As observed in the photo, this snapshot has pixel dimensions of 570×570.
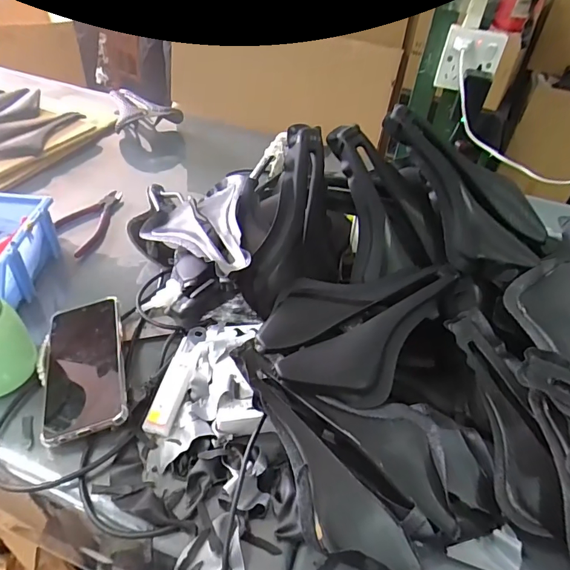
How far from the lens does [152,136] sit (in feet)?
3.197

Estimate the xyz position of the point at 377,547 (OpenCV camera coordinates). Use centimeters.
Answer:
(7.2, 20.4, 34.1)

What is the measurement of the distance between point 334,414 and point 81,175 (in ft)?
2.306

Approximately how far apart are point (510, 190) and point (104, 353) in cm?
50.2

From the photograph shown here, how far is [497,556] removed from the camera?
1.230ft

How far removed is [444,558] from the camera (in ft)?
1.213

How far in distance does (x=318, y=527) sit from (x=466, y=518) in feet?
0.473

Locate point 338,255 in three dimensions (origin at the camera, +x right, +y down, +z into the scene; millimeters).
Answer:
(71, -40, 581)

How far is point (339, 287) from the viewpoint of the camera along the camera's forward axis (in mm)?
502

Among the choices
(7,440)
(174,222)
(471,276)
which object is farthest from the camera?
(174,222)

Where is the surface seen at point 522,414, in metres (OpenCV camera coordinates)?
(0.231, 0.126, 0.428)

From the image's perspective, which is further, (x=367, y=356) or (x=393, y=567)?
(x=367, y=356)

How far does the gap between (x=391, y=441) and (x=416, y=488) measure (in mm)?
41

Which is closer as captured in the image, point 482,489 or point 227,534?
point 227,534

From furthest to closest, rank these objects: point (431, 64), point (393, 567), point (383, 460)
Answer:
point (431, 64) > point (383, 460) > point (393, 567)

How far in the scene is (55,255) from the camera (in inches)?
23.80

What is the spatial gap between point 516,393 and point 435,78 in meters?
0.552

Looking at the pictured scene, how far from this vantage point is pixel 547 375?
0.418 meters

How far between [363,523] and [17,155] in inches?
31.28

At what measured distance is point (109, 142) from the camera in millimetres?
914

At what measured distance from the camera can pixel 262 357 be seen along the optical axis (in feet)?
1.414

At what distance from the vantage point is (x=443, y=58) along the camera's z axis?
725 mm
